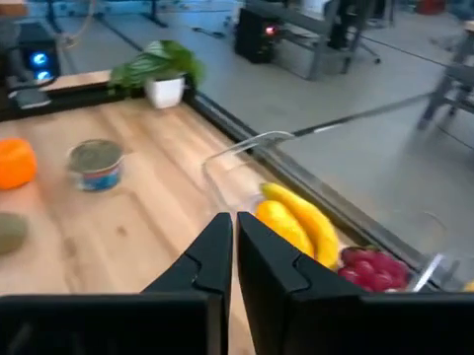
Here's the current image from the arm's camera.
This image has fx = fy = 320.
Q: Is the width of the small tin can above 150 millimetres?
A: no
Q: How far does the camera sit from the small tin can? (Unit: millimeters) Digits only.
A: 490
